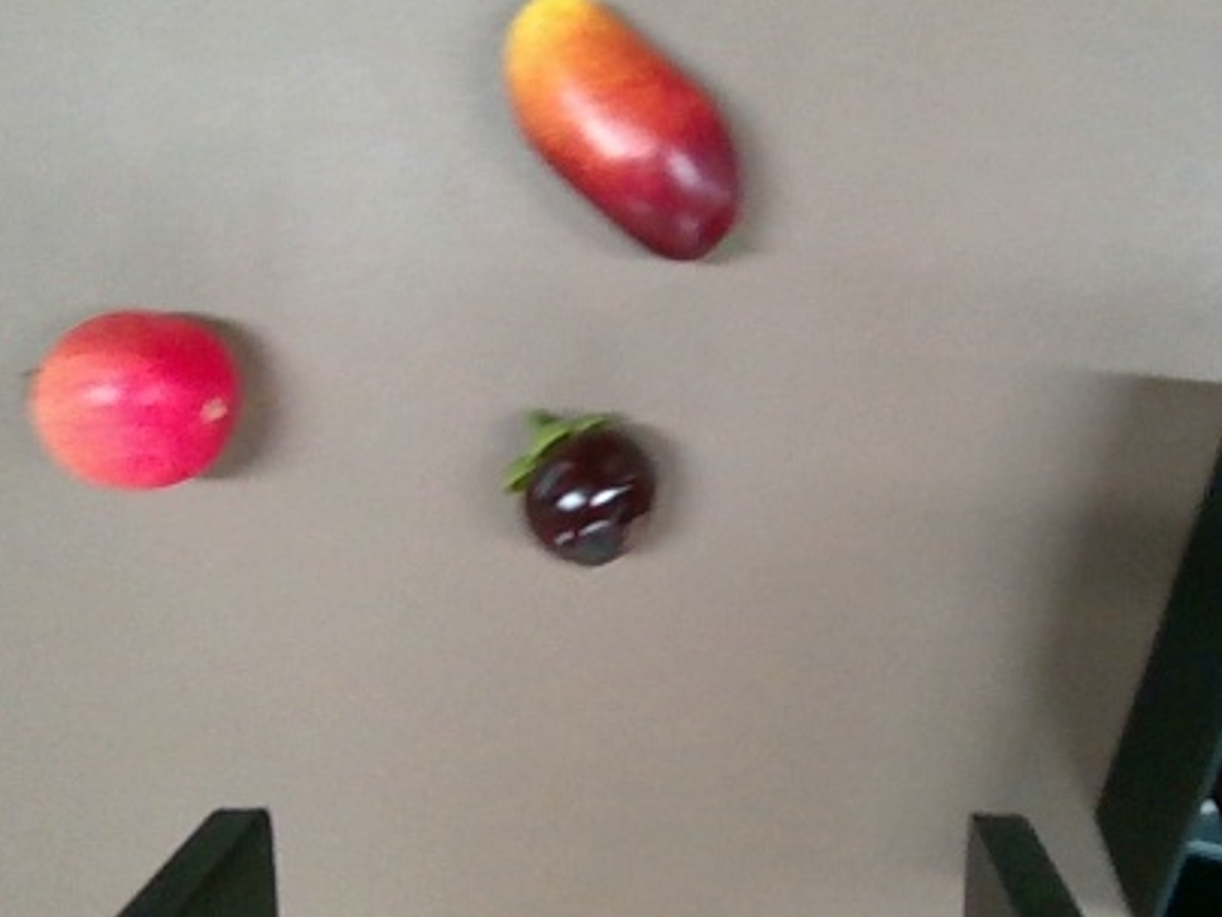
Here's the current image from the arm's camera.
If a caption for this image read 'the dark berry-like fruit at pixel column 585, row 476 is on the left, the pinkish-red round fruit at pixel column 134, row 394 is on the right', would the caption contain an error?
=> yes
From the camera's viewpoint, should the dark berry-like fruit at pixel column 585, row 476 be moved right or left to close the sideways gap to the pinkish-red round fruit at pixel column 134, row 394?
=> left
